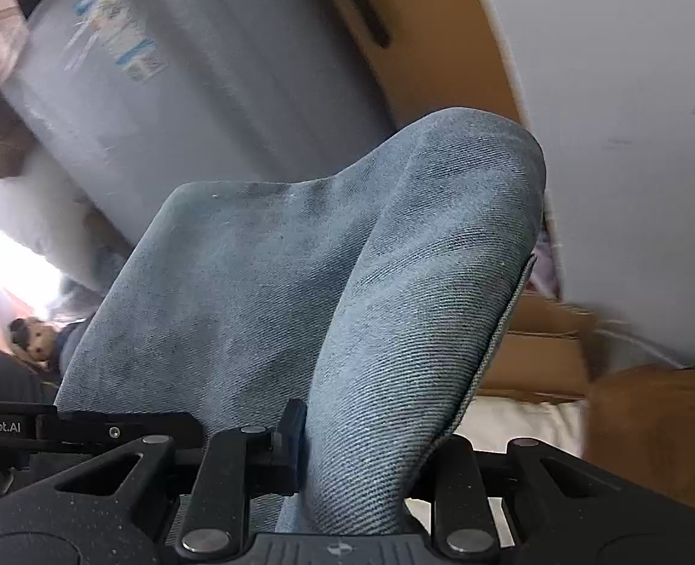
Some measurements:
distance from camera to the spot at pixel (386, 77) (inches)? 26.0 inches.
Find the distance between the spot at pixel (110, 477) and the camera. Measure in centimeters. 7.4 centimeters.
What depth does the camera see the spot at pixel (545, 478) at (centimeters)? 7.2 centimeters.
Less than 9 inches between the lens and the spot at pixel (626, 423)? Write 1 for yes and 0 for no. 0
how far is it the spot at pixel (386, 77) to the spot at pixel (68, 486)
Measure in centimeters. 70.3 centimeters.
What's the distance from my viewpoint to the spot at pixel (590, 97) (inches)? 10.9 inches.
